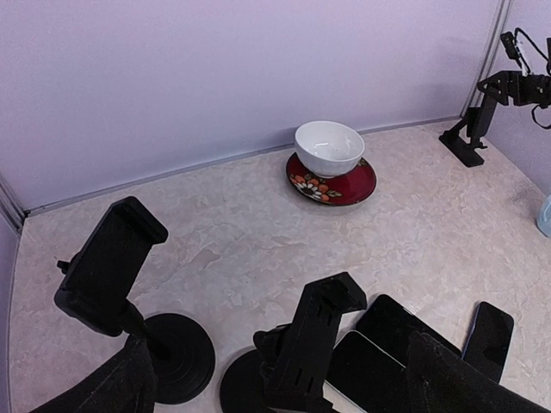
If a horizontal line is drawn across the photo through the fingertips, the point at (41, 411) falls below it.
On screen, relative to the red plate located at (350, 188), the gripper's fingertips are lower.
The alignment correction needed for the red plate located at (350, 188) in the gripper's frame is 12.8 centimetres to the right and 10.9 centimetres down.
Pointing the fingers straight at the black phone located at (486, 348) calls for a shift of 28.3 centimetres to the right and 22.1 centimetres down.
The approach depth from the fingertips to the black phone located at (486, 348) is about 13.1 centimetres.
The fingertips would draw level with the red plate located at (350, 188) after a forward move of 40.9 centimetres.
